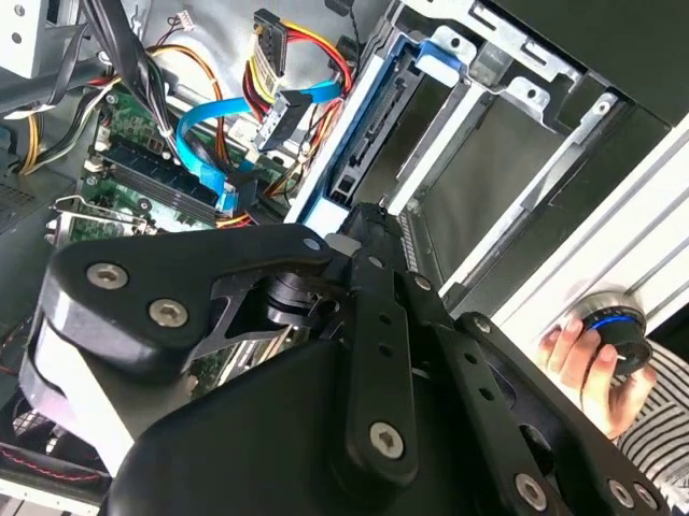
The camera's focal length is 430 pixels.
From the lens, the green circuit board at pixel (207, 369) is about 439 mm away.
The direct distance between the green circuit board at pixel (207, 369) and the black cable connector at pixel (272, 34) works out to 353 mm.
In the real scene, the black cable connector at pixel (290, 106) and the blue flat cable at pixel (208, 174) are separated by 43 mm, point to point.
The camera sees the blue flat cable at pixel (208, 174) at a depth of 163 mm.
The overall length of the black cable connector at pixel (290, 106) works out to 24 mm.
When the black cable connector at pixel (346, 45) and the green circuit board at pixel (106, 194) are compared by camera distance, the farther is the green circuit board.
